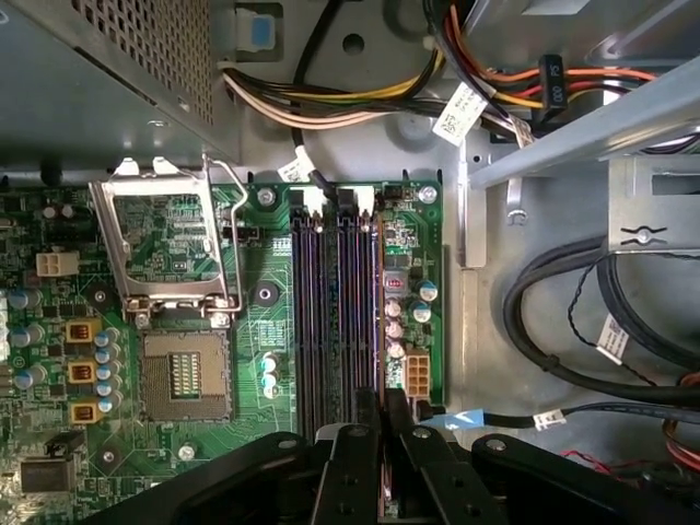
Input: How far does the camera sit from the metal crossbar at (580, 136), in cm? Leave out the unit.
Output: 10.3
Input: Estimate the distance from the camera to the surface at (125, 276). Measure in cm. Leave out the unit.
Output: 18.4
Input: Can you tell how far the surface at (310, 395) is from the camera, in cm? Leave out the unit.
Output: 19.3
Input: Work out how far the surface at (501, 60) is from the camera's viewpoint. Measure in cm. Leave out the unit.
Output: 17.4
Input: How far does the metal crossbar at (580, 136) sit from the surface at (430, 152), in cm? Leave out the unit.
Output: 10.3
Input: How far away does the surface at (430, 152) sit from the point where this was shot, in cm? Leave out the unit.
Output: 20.3
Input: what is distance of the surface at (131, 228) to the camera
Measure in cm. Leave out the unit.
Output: 19.1
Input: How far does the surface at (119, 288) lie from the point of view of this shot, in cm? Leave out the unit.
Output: 18.4
